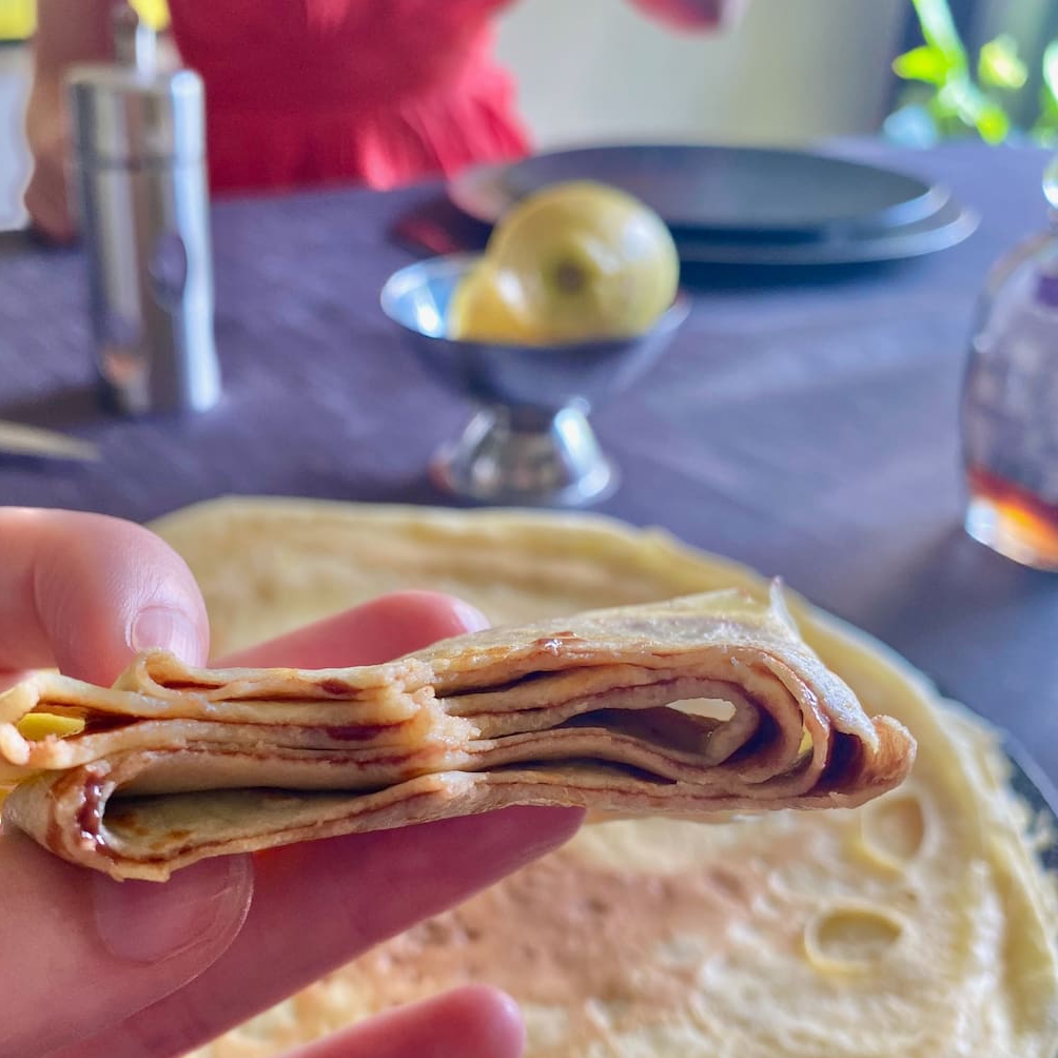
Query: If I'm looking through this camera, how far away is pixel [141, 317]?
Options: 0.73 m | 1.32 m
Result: 0.73 m
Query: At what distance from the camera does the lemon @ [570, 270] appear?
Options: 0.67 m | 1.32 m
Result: 0.67 m
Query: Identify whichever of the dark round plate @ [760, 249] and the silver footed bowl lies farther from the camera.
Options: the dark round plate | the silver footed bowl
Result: the dark round plate
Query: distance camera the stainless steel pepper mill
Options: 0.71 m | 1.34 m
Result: 0.71 m
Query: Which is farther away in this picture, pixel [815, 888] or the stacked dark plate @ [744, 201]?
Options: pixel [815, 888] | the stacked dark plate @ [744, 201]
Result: the stacked dark plate @ [744, 201]
